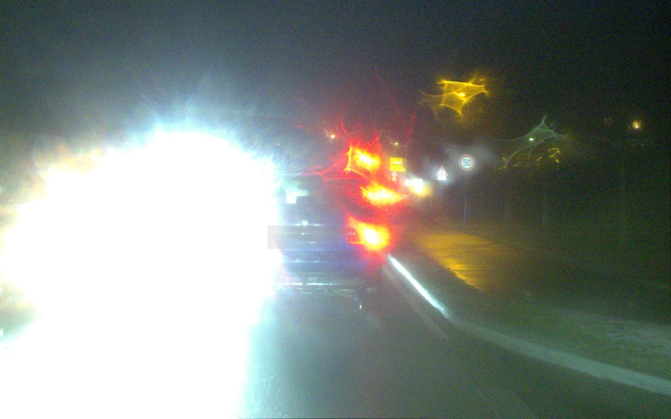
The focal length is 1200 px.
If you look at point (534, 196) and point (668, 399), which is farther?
point (534, 196)

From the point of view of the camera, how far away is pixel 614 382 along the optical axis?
9.44 meters

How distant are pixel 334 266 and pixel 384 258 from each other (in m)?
0.56

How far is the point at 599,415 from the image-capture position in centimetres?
829

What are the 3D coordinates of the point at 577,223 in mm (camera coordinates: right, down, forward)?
(9069, 662, 44520)

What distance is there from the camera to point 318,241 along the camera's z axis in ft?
42.6

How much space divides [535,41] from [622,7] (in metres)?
12.0

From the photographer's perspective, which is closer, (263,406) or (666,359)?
(263,406)

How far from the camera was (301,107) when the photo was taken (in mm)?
12911

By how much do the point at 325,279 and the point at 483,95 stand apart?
32.5m

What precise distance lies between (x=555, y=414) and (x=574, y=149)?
35.1m

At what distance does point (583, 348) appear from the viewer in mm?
10810

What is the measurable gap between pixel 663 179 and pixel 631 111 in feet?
35.2

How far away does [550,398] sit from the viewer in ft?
29.8

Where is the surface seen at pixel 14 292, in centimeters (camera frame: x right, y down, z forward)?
(-378, 103, 1420)

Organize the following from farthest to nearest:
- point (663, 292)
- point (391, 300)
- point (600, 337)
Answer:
point (663, 292) → point (391, 300) → point (600, 337)

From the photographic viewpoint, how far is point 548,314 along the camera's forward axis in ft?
43.6

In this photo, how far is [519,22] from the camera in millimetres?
41858

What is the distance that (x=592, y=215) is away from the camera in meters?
45.1

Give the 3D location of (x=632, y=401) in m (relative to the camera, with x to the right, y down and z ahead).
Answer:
(2.27, 1.48, 9.09)

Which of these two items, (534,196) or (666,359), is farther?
(534,196)

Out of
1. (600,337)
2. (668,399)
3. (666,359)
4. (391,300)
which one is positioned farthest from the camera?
(391,300)

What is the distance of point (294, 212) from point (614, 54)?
1877 centimetres
